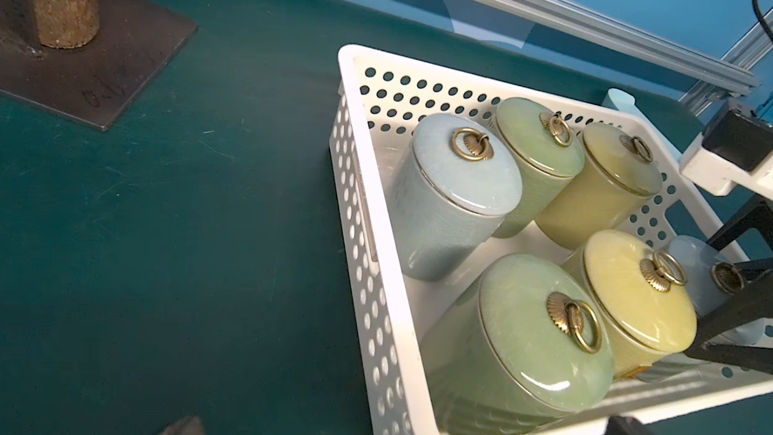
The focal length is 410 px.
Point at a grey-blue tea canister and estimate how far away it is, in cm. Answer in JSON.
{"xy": [453, 194], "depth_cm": 23.5}
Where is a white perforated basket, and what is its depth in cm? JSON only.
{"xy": [396, 89], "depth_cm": 32.0}
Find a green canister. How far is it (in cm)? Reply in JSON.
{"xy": [519, 363], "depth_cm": 18.4}
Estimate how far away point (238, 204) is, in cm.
27.3
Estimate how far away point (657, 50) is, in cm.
62.3
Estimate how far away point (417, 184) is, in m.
0.244
